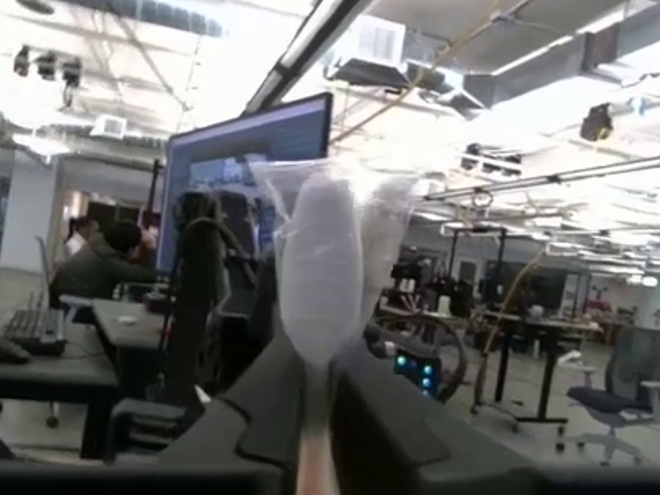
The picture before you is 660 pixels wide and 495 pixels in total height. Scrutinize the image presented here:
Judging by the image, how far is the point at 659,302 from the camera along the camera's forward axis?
568.2cm

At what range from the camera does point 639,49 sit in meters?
3.701

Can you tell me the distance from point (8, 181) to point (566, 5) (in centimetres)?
454.9

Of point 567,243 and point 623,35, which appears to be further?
point 567,243

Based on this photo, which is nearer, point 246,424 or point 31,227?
point 246,424

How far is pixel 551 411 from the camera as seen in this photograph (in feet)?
16.880

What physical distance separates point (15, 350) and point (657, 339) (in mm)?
4440

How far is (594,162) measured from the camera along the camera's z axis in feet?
18.409

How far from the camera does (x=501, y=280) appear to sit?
212.04 inches

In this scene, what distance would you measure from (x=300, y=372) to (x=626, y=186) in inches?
251.44

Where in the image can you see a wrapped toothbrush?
(320,280)

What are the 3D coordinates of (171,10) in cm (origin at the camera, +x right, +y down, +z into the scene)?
(-108.7, -162.5, 356.3)

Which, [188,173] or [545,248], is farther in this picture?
[545,248]

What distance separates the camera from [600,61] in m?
3.910

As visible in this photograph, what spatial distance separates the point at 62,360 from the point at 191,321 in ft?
1.999

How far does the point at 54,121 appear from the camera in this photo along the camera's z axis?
4.573m

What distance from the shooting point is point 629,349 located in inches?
165.06

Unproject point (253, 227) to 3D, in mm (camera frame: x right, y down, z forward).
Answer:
(-75, -20, 511)
